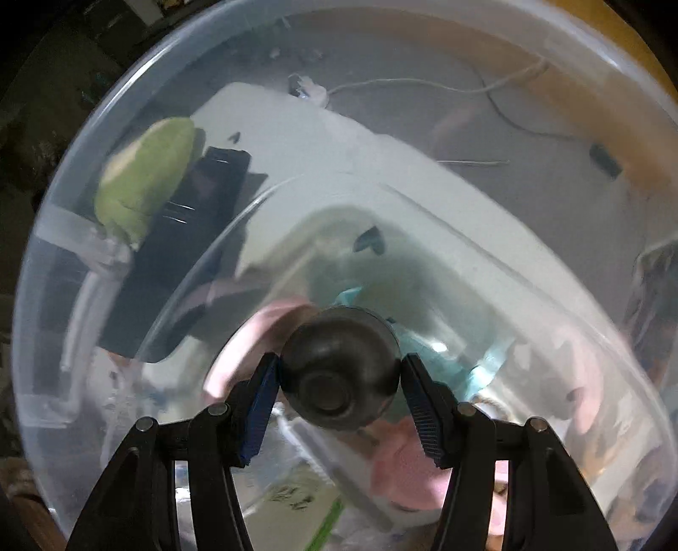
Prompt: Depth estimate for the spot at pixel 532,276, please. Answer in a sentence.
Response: Along the camera's viewing axis, the spot at pixel 532,276 is 20 centimetres out.

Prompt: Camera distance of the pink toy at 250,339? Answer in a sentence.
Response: The depth of the pink toy at 250,339 is 11 centimetres.

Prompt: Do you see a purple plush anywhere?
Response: No.

